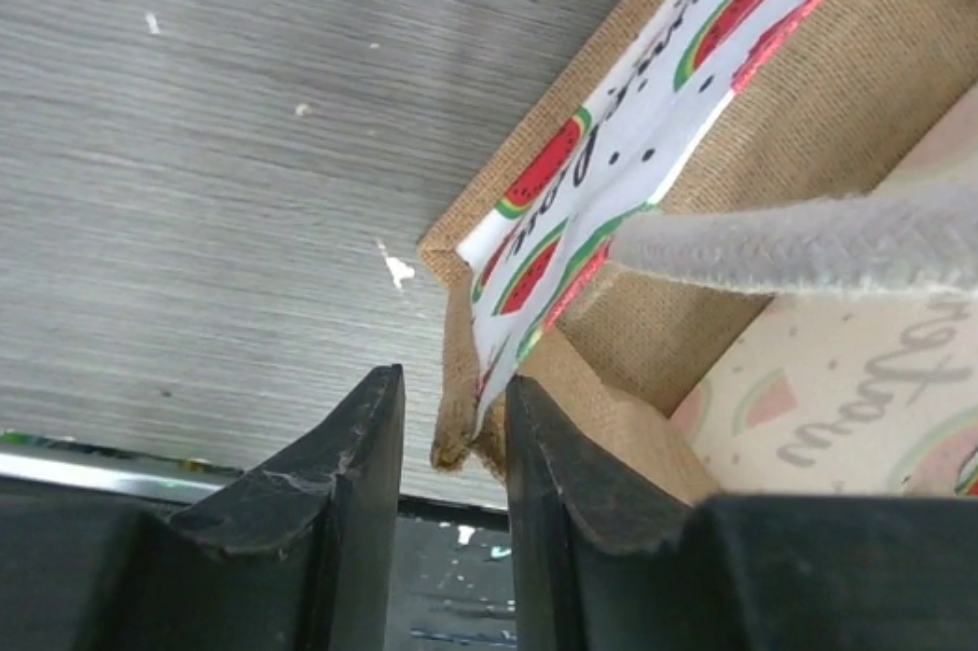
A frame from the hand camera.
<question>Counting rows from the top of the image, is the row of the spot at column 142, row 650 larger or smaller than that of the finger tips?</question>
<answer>The row number is larger for the spot at column 142, row 650.</answer>
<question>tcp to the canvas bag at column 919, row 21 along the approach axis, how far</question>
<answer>0.165 m more.</answer>
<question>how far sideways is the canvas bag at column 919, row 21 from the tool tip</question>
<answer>Around 0.168 m to the right.</answer>
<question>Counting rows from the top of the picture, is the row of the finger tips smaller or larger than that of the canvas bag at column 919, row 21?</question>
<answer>The row number is larger for the finger tips.</answer>
